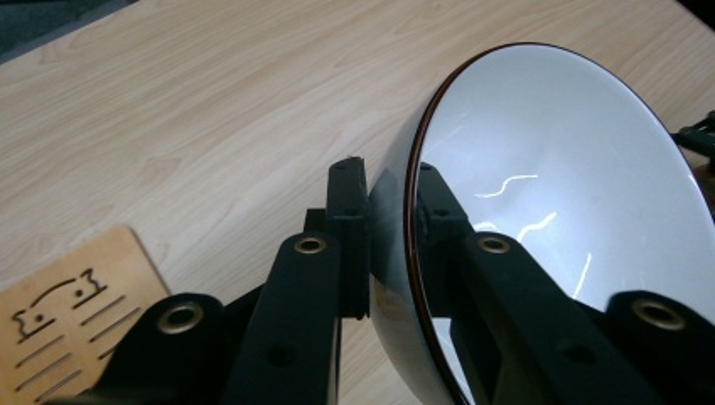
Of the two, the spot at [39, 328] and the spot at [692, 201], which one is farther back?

The spot at [39, 328]

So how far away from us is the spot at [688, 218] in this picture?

148 mm

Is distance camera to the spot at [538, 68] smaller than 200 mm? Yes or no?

Yes

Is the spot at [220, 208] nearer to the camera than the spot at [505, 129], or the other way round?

The spot at [505, 129]

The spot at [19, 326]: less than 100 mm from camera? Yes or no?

No

